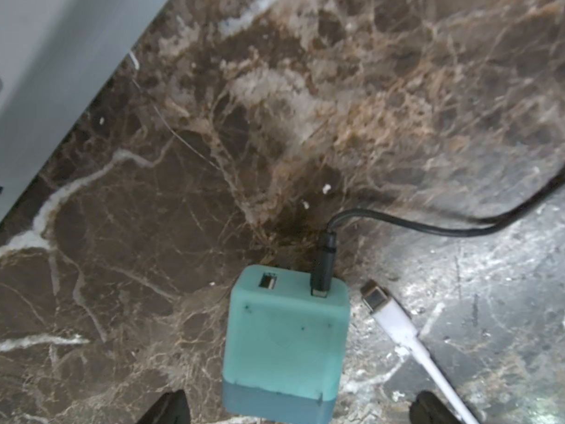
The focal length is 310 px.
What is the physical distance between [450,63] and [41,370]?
0.690 feet

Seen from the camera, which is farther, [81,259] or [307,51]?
[81,259]

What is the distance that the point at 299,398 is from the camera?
0.338 feet

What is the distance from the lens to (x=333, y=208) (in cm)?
11.4

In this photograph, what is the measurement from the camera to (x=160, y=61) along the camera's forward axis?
0.109 m

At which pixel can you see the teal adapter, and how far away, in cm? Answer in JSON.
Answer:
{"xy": [286, 345], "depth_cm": 10.1}

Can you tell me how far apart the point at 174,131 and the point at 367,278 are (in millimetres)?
88

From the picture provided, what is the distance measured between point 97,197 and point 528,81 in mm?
154

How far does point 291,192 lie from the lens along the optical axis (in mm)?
114

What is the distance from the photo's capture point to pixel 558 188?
0.101 meters

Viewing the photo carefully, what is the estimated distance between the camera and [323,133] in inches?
4.24

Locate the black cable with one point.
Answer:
[457, 230]

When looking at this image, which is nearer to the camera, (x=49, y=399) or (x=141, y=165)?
(x=141, y=165)

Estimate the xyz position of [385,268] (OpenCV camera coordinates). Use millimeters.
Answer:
(39, 20, 116)

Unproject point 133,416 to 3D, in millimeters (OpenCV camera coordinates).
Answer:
(-73, 94, 150)

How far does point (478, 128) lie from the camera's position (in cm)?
10.1

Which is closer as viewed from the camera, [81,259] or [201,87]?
[201,87]

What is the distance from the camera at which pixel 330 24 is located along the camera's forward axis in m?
0.100

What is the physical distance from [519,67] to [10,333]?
227mm
